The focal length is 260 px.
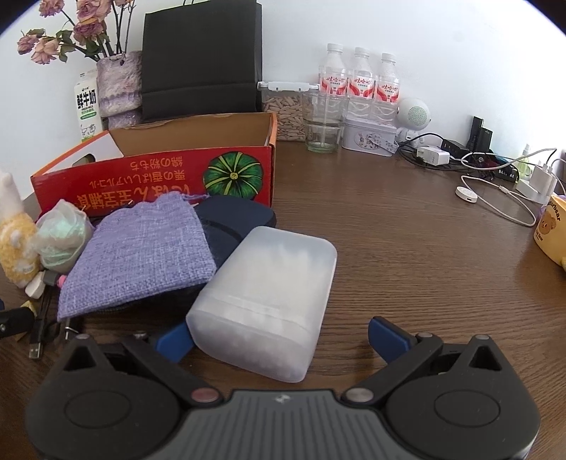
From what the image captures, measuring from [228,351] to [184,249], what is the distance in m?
0.060

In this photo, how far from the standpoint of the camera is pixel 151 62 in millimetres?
381

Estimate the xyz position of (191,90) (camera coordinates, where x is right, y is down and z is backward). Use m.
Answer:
(-0.183, -0.330, -0.426)

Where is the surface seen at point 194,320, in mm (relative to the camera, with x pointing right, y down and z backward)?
(-42, 31, -118)

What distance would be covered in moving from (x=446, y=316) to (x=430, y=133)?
523 mm

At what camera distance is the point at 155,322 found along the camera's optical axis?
15.5 centimetres

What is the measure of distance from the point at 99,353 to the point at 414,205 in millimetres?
341

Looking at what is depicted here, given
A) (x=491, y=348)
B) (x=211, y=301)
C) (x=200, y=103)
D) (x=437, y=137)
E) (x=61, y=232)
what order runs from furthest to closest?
(x=437, y=137), (x=200, y=103), (x=61, y=232), (x=211, y=301), (x=491, y=348)

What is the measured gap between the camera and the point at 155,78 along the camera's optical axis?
404 millimetres

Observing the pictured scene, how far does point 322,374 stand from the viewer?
0.136m

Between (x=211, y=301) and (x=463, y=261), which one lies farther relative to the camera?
(x=463, y=261)

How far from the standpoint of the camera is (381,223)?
26.3 centimetres

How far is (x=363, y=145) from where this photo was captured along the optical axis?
46.6 centimetres

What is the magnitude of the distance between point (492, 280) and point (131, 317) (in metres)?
0.313

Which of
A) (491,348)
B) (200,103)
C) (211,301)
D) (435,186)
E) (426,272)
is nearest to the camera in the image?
(491,348)

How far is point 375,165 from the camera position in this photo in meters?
0.415

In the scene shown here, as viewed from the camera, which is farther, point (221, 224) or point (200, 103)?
point (200, 103)

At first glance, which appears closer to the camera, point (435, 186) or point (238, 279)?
point (238, 279)

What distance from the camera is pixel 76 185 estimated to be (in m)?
0.226

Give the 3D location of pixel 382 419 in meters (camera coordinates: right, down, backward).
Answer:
(0.021, 0.035, -0.046)

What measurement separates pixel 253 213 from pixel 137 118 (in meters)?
0.503

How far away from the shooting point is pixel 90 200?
0.242 meters

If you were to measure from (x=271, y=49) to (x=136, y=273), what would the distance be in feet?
1.896
